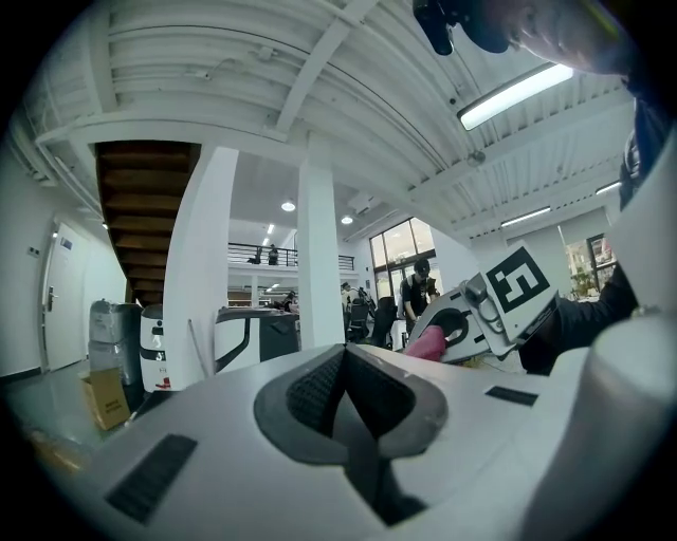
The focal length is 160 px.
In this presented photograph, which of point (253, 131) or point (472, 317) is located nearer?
point (472, 317)

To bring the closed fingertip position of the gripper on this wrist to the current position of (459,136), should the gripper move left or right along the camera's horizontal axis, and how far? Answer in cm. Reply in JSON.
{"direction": "right", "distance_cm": 125.5}

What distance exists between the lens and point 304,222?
1.10m

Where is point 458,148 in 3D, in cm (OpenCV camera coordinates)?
(134.5, -136.3, 134.4)

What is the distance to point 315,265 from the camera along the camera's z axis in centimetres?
98.3

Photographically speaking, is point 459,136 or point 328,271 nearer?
point 328,271

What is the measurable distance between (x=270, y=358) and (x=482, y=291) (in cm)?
136.5

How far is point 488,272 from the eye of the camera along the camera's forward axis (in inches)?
5.64

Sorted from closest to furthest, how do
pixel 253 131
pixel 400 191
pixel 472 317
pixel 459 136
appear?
pixel 472 317
pixel 253 131
pixel 459 136
pixel 400 191

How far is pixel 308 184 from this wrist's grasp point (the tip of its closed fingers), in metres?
1.23

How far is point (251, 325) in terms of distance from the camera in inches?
42.53

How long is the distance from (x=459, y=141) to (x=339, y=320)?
86.19 inches

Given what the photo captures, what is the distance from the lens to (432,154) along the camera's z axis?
1.50 meters

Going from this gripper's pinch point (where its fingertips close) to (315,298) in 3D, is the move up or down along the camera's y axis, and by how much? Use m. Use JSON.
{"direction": "down", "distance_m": 0.141}

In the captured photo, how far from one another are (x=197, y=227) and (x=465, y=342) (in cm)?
153.2

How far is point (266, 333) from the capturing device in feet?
3.66

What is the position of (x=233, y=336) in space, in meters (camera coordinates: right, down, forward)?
(-0.817, 0.531, 1.005)

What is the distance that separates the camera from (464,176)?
156.0 cm

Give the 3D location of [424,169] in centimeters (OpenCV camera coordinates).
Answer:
(107.0, -125.4, 175.0)

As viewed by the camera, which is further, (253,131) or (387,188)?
(387,188)

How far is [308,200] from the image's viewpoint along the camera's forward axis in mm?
1075

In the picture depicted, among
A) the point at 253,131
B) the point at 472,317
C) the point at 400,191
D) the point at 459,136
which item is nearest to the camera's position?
the point at 472,317

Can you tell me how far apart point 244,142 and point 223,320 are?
4.741ft

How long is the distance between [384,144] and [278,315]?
77.00 inches

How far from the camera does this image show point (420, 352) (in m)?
0.16

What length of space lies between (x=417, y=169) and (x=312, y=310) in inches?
81.64

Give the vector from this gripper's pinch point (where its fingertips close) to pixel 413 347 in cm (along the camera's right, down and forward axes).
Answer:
(7.9, 4.6, 6.4)
